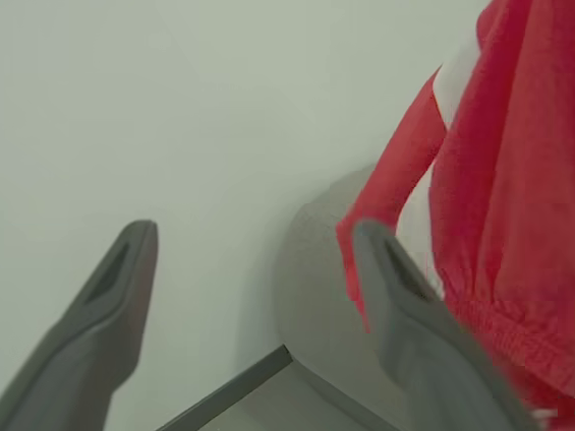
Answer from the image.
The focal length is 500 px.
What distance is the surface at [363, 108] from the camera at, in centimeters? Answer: Approximately 77.9 cm.
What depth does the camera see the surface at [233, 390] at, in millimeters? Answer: The depth is 780 mm.
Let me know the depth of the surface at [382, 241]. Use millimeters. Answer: Roughly 97 mm.
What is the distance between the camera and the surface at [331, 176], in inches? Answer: Roughly 30.6 in from the viewpoint.
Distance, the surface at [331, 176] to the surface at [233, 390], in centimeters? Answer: They're about 35.8 cm apart.
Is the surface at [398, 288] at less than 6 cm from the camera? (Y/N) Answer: N
